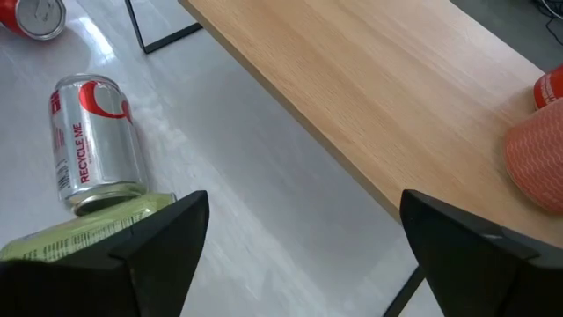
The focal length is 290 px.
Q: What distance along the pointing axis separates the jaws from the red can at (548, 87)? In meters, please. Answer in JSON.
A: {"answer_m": 0.109}
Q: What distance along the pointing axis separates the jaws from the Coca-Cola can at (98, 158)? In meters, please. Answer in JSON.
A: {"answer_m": 0.114}
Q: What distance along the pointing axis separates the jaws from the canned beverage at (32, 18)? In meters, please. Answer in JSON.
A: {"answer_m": 0.236}
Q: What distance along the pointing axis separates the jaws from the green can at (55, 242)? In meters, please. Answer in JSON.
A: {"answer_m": 0.067}
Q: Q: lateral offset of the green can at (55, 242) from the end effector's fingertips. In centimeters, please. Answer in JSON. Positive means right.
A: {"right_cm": -16.8}
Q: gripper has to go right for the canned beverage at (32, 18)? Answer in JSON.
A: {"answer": false}
